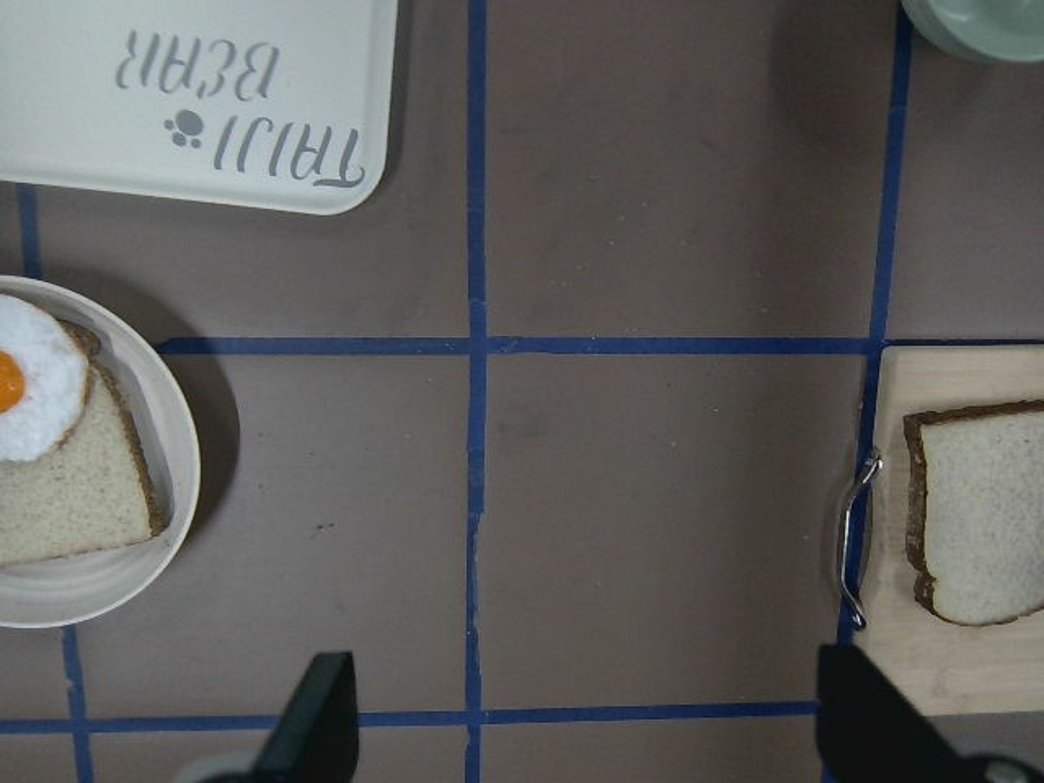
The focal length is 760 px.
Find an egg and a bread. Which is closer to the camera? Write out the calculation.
Egg: pixel (41, 359), depth ≈ 40.0 cm
Bread: pixel (976, 457), depth ≈ 44.1 cm
Comparison: 40.0 < 44.1
Answer: egg
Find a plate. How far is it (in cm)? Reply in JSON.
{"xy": [230, 101], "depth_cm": 40.4}
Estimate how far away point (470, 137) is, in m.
0.417
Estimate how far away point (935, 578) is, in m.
0.454
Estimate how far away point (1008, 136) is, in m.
0.433
